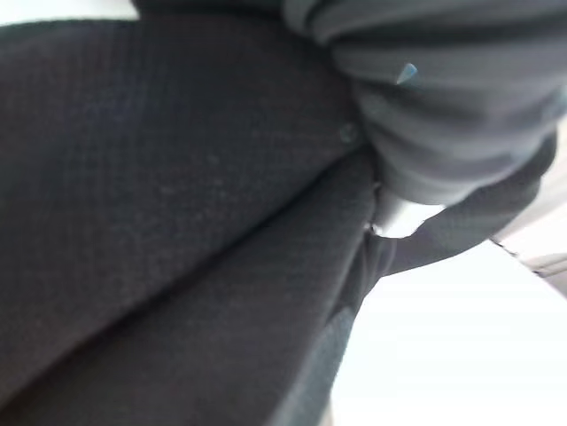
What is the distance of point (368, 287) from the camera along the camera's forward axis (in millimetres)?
111

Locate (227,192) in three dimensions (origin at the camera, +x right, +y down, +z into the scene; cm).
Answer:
(-1.7, -0.9, 7.3)

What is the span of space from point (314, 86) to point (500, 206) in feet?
0.30

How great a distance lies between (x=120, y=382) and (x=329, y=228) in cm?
6.2

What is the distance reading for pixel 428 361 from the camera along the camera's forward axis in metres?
0.39

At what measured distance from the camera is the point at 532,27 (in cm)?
5.1

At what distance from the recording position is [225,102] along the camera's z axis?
0.240 ft

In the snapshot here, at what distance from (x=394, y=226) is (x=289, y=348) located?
1.91 inches

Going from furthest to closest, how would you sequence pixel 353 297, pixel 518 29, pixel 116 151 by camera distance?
1. pixel 353 297
2. pixel 116 151
3. pixel 518 29

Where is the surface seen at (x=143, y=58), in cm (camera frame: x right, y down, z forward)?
(-3.5, -4.0, 6.5)

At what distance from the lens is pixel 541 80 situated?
5.6 cm

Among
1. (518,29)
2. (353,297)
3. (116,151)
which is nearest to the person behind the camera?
(518,29)

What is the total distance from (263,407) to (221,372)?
0.01 m

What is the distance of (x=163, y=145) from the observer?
75 millimetres

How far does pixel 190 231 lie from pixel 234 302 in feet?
0.07

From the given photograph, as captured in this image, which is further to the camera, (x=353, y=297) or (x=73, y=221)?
(x=353, y=297)

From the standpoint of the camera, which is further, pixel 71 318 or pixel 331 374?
pixel 331 374

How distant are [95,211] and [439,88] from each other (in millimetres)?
82

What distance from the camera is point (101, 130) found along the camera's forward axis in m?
0.07

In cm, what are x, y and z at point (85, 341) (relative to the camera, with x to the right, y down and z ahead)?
(-4.9, 2.7, 6.6)

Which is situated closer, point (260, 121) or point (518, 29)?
point (518, 29)

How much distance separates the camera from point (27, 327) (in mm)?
61

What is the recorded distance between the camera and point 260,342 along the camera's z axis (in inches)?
2.89
